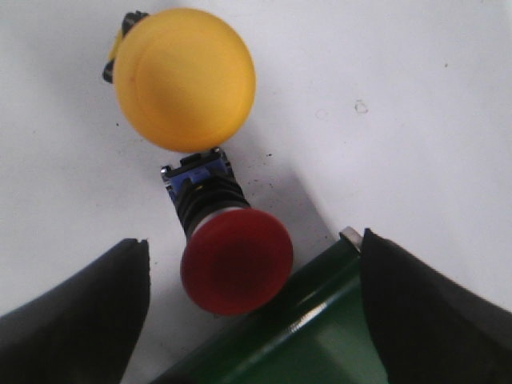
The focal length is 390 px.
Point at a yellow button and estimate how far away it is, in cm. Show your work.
Pixel: (186, 78)
Endpoints: (119, 102), (250, 58)
Size in pixels = sqrt((250 - 119)**2 + (102 - 58)**2) = 138 px
Physical size ~ 3.8 cm
Distance from the camera = focal length * physical size / size in pixels = 390 * 3.8 / 138 = 10.7 cm
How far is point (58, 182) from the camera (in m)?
0.17
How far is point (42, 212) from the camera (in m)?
0.18
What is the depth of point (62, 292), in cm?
8.1
